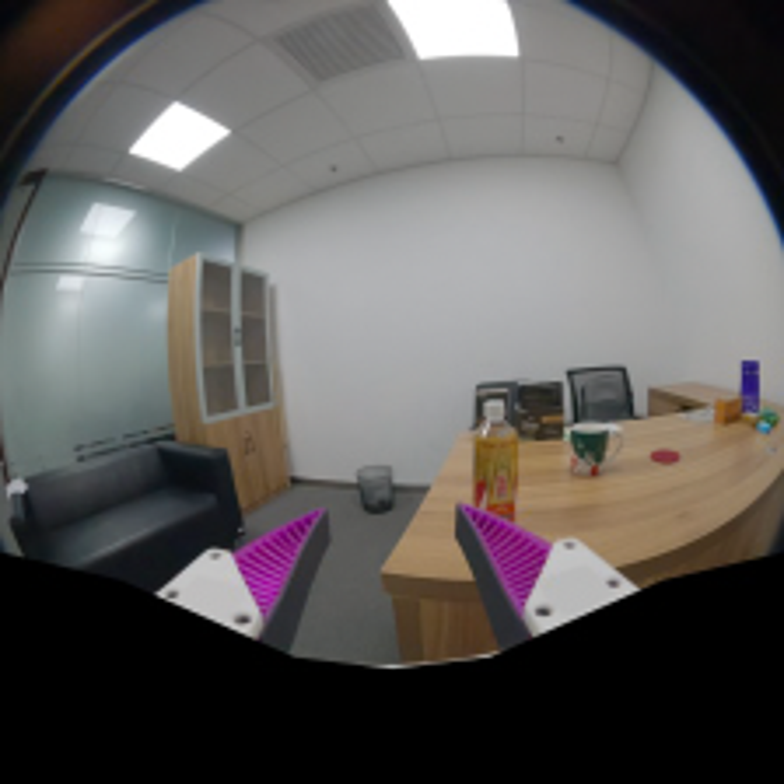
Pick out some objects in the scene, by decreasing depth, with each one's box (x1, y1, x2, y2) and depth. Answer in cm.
mesh trash can: [357, 466, 396, 514]; 195.9 cm
wooden cabinet: [168, 256, 290, 511]; 179.8 cm
black office chair: [567, 364, 637, 424]; 141.9 cm
green and white mug: [567, 424, 623, 476]; 50.2 cm
plastic drink bottle: [472, 399, 518, 522]; 40.0 cm

